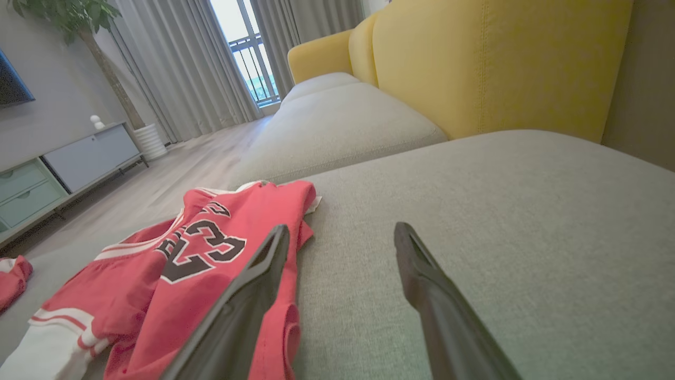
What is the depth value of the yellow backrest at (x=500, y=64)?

0.466 metres

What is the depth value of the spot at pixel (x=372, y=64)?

1.481 metres

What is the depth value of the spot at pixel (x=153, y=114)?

3.319 metres

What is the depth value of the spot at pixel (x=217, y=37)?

3.030 metres

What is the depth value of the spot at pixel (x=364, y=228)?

0.271 metres

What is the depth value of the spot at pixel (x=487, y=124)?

0.530 metres

